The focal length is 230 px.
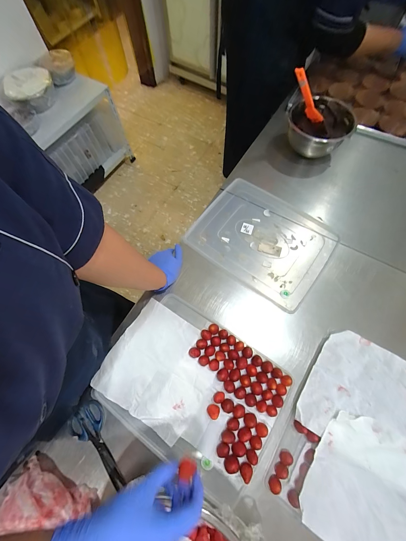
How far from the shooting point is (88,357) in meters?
0.434

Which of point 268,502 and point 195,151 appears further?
point 195,151

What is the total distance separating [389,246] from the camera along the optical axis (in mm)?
633

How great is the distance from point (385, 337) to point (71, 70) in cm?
179.6

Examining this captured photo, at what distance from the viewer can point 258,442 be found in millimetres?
443

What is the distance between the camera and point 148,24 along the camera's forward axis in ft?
5.093

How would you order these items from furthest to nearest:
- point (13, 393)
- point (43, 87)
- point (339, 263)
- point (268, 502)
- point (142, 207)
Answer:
1. point (142, 207)
2. point (43, 87)
3. point (339, 263)
4. point (268, 502)
5. point (13, 393)

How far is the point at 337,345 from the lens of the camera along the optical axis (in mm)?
494

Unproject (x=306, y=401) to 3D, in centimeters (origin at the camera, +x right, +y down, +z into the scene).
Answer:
(21.0, 26.7, 45.9)

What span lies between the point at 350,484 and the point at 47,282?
0.594 metres

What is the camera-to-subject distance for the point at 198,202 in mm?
1573

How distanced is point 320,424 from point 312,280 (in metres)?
0.312

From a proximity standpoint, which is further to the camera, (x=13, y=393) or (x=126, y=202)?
(x=126, y=202)

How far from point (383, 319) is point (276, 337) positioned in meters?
0.305

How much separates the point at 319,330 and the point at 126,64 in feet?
7.575

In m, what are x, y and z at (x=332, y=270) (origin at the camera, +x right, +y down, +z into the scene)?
(0.341, 0.001, 0.592)

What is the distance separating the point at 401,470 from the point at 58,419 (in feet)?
2.012

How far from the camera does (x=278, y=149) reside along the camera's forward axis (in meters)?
0.761

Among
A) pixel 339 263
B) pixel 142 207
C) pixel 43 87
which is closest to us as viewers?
pixel 339 263

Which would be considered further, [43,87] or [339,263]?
[43,87]

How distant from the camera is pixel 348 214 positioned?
64.8cm

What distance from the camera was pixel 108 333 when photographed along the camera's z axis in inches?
21.05

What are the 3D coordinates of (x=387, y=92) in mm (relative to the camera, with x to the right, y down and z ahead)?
(701, -674, 856)
